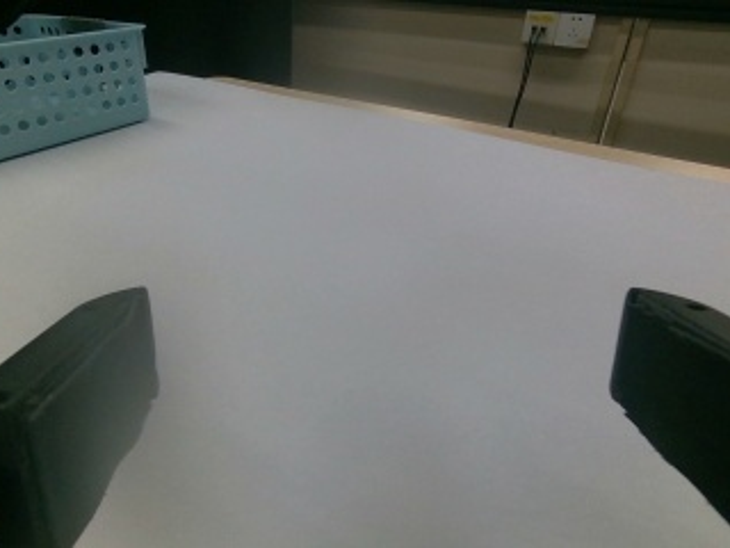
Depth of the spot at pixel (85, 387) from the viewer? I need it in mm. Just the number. 66
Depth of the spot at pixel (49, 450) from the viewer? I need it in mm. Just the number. 58
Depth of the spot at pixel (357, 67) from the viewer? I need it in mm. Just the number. 1612
